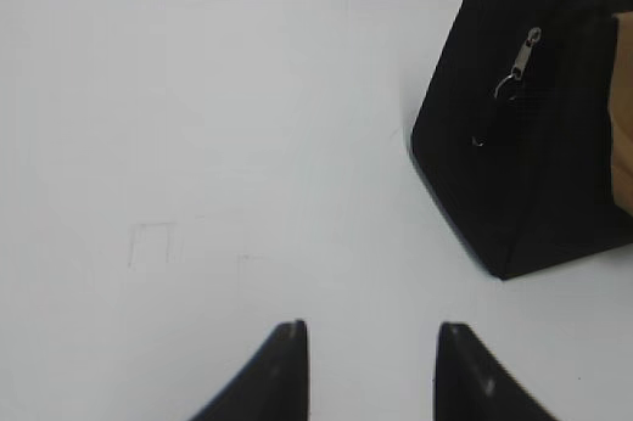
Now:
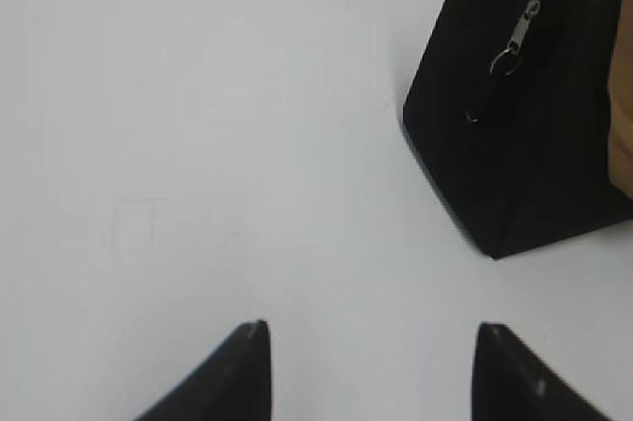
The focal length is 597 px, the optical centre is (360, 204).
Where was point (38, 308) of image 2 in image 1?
[57, 328]
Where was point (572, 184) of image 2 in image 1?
[577, 205]
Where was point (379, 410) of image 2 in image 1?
out of view
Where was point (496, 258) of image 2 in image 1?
[504, 279]
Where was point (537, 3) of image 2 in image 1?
[538, 30]
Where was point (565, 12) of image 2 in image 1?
[565, 39]
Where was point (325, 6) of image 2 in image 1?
[335, 41]
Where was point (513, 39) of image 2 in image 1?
[515, 65]
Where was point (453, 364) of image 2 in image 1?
hidden
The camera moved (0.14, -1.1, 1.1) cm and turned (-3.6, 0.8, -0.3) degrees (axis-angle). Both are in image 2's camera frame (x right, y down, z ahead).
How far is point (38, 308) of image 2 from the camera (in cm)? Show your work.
Same point in image 1: (57, 328)
Lens distortion: small
Without the rotation = (57, 328) rotated by (3.6, -0.8, 0.3) degrees = (49, 288)
Parallax in y = 288 - 308 = -20 px
Pixels from centre = 288 - 204 = 84 px
Depth = (focal length * move down - pixels from centre * move ahead) / parallax = (597 * (-1.1) - 84 * 1.1) / (-20) = (-656.7 - 92.4) / (-20) = -749.1 / (-20) = 37.5 cm
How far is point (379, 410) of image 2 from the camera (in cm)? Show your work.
Same point in image 1: out of view, so can't triangulate
Depth by eye: about 35.1 cm
